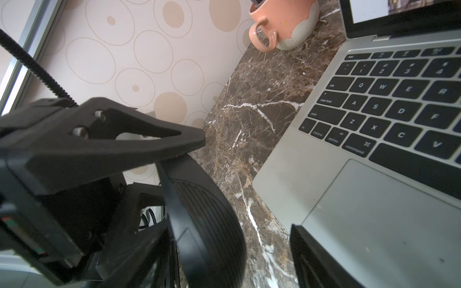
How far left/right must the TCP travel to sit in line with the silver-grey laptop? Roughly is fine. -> 0.11 m to the right
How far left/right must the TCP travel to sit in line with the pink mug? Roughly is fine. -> 0.09 m to the right
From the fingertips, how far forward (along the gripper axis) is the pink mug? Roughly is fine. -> approximately 0.24 m
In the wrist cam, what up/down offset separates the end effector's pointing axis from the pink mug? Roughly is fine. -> 0.14 m up
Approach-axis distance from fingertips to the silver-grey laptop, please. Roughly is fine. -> approximately 0.05 m
